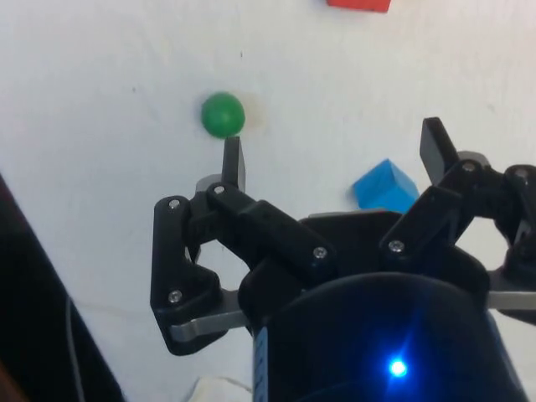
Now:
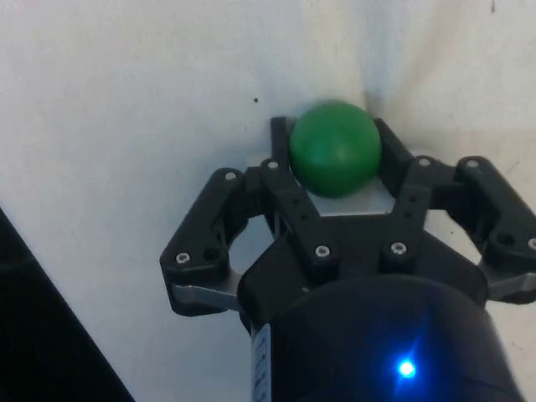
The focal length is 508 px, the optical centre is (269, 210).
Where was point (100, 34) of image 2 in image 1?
[50, 53]
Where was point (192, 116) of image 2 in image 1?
[97, 95]
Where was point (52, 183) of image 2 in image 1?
[16, 130]
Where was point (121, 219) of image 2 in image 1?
[56, 151]
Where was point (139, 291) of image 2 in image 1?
[66, 197]
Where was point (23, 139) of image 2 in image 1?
[1, 104]
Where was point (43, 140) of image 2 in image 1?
[13, 105]
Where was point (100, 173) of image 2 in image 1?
[45, 124]
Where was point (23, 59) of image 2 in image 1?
[6, 62]
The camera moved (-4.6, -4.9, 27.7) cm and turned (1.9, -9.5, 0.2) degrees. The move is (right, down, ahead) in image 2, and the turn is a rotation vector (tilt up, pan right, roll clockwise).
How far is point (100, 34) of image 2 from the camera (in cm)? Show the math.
In image 1: (50, 53)
Lens distortion: small
With the camera's turn undone = (50, 53) rotated by (-1.9, 9.5, -0.2) degrees = (145, 80)
Disparity in y = 80 - 34 = 46 px
Pixels from centre = 80 - 210 = -130 px
Depth = (focal length * move down - pixels from centre * move ahead) / disparity = (508 * (-4.9) - (-130) * 27.7) / 46 = (-2489.2 - (-3601)) / 46 = 1111.8 / 46 = 24.2 cm
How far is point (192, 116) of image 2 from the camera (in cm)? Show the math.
In image 1: (97, 95)
Lens distortion: small
With the camera's turn undone = (97, 95) rotated by (-1.9, 9.5, -0.2) degrees = (187, 117)
Disparity in x = 187 - 192 = -5 px, too small to triangulate
Depth by eye ≈ 25.9 cm
